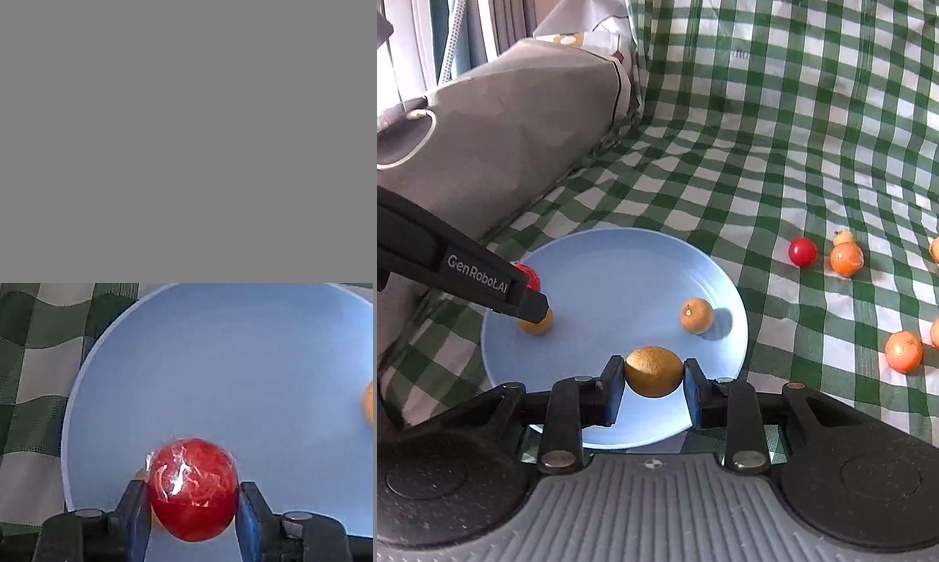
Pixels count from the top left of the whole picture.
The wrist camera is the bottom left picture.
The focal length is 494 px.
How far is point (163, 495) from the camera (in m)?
0.134
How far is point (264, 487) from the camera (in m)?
0.210
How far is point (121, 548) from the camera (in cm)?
9.8
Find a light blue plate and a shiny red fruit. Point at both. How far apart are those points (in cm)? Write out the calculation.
Light blue plate: pixel (242, 330), depth ≈ 23.8 cm
Shiny red fruit: pixel (193, 489), depth ≈ 13.2 cm
Offset across the image ≈ 5.8 cm
Depth offset = 23.8 - 13.2 = 10.6 cm
Total distance = √(offset across the image² + depth offset²) = √(5.8² + 10.6²) = 12.1 cm
